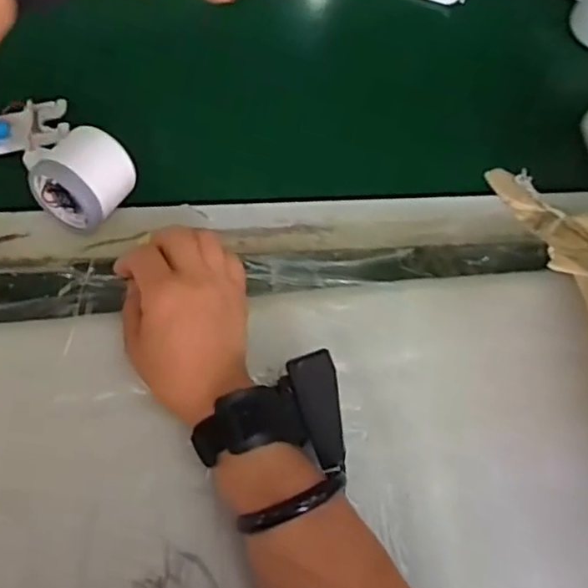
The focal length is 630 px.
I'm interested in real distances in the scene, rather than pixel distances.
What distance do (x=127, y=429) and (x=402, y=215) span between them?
0.252 m

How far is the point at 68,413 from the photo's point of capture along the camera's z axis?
406mm

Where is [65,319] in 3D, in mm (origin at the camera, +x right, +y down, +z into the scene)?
(-162, 18, 430)

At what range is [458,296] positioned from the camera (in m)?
0.459

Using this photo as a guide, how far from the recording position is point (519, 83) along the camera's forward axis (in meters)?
0.617

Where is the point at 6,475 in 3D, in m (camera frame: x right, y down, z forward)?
(-0.186, 0.118, 0.384)

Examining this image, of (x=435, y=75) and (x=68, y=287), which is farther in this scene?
(x=435, y=75)

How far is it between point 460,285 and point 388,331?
2.46 inches

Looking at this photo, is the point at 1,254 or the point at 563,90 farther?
the point at 563,90

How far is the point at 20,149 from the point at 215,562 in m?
0.319

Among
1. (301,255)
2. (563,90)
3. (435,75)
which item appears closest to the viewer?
(301,255)

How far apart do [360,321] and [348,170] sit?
1.128ft

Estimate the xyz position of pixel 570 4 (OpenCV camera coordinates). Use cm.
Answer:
(22.5, -23.9, 57.2)

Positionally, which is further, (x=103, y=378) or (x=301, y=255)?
(x=301, y=255)

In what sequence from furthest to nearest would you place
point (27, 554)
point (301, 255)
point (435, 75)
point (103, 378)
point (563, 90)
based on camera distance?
point (435, 75), point (563, 90), point (301, 255), point (103, 378), point (27, 554)

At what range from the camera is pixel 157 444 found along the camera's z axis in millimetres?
401

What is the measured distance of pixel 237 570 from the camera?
0.368 meters

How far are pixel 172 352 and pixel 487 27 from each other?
45.6 cm

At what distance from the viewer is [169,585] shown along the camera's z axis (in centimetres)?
36.3

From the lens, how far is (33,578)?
35.5 cm

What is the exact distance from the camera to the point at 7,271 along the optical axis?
43.9cm

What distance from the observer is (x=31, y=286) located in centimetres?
43.9

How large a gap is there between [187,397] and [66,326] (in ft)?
0.383
